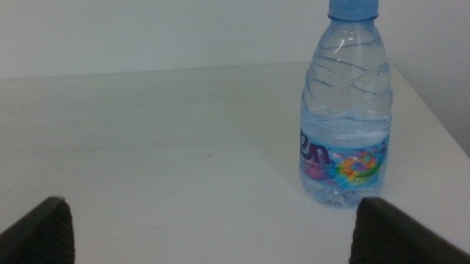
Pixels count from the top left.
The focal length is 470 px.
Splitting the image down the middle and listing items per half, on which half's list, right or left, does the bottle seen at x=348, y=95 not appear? left
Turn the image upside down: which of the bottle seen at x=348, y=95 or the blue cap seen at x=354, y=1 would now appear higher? the bottle
